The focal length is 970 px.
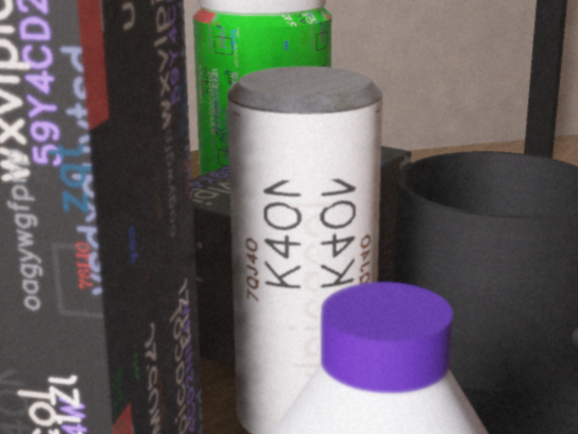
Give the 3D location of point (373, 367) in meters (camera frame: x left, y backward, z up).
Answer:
(-0.018, -0.209, -0.032)

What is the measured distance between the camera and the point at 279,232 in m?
0.322

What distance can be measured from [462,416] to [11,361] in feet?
0.378

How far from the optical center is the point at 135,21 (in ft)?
0.806

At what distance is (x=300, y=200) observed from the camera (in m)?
0.316

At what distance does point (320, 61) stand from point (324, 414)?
33.3 cm

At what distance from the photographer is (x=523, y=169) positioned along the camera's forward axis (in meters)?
0.445

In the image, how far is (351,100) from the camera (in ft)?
1.022

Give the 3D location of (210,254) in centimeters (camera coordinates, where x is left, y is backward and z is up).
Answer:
(3.2, -40.1, -1.6)

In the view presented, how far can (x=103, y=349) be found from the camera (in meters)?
0.242

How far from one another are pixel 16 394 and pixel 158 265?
0.171 feet

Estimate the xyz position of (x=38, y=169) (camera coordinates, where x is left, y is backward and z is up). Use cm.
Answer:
(5.9, -22.8, 1.1)

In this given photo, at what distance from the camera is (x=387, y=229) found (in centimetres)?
46.6

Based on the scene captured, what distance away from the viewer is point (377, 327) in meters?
0.212

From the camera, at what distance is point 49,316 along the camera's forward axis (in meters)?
0.242
